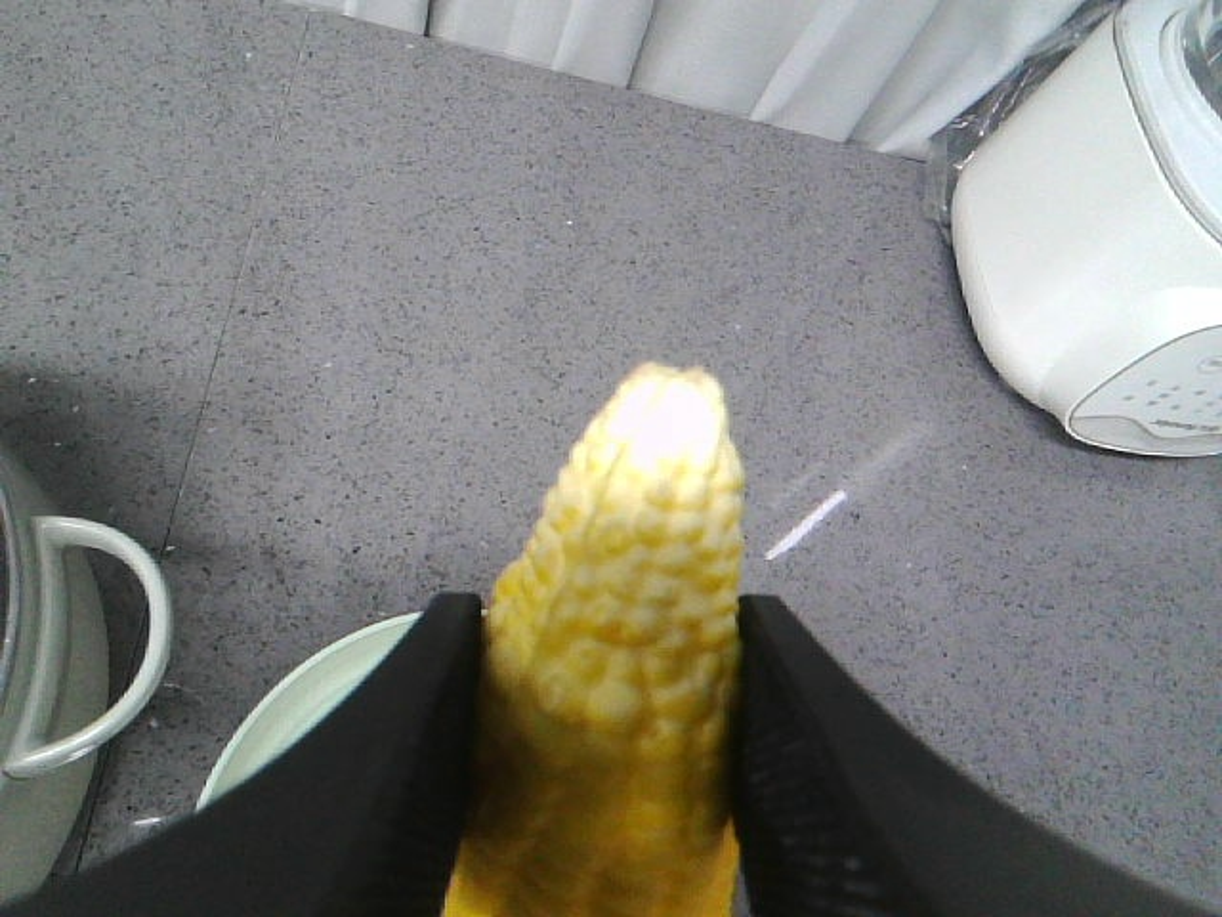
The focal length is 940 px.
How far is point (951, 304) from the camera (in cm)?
59.1
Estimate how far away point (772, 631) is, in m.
0.105
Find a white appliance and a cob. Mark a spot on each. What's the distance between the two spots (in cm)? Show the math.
White appliance: at (1089, 205), depth ≈ 48.9 cm
Cob: at (600, 812), depth ≈ 10.3 cm
Gap in the image plane ≈ 29.2 cm
Depth gap = 48.9 - 10.3 = 38.6 cm
Distance = √(gap in the image plane² + depth gap²) = √(29.2² + 38.6²) = 48.4 cm
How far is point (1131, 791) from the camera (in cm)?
48.3
